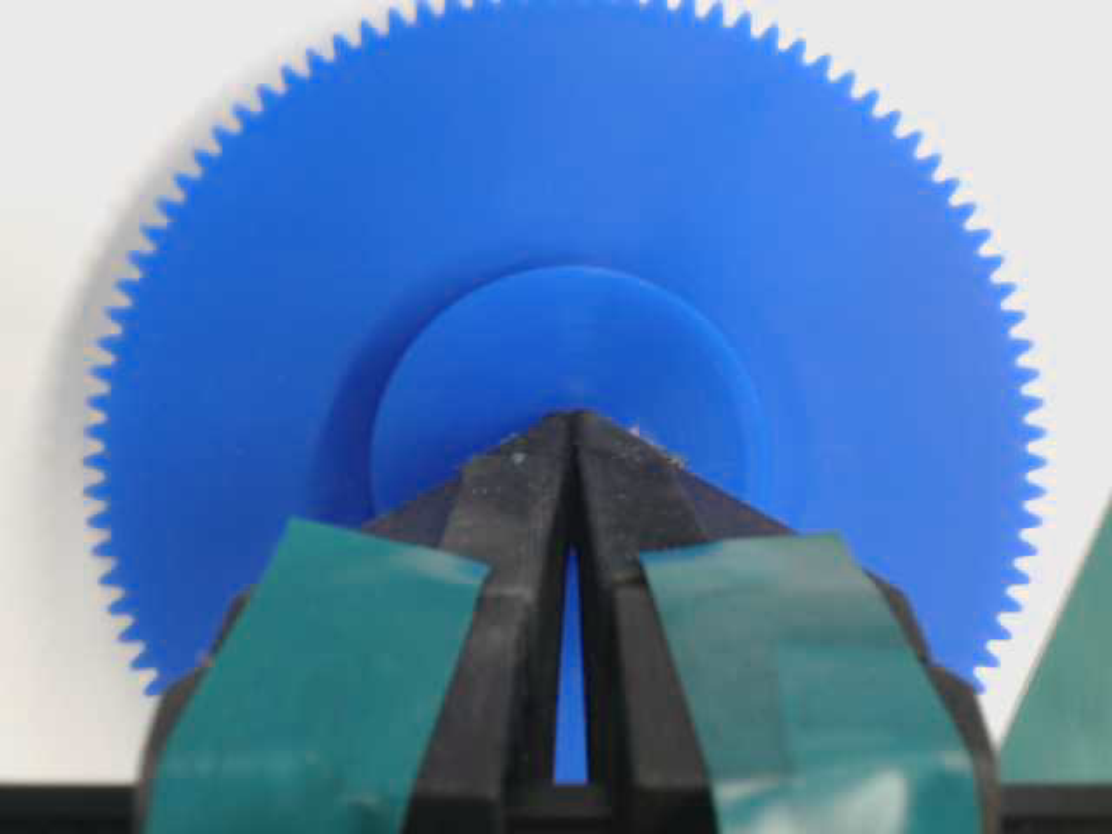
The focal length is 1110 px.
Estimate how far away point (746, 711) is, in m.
0.07
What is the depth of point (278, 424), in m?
0.16
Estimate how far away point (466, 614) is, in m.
0.08
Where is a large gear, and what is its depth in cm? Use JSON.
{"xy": [761, 225], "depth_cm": 15.7}
